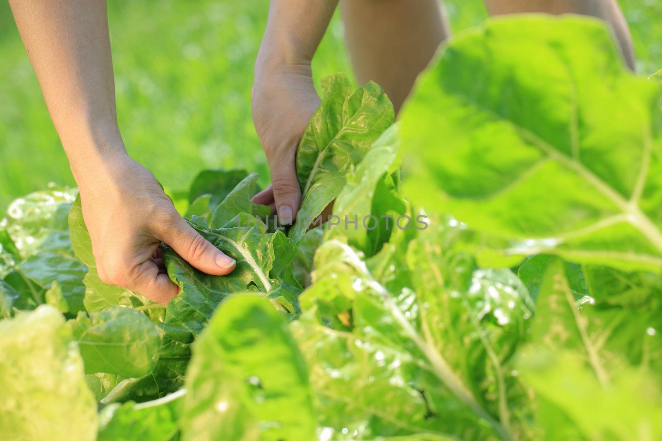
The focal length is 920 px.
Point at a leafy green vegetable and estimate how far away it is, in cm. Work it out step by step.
Position in the image: (337, 143)
Endpoints: (291, 237), (370, 82)
Size in the image = sqrt((370 - 291)**2 + (237 - 82)**2) = 174 px
Real size ~ 18.0 cm
Depth = focal length * real size / size in the image = 920 * 18.0 / 174 = 95.2 cm
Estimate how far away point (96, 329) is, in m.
0.698
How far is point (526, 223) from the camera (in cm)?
57.6
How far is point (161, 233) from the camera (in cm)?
86.7
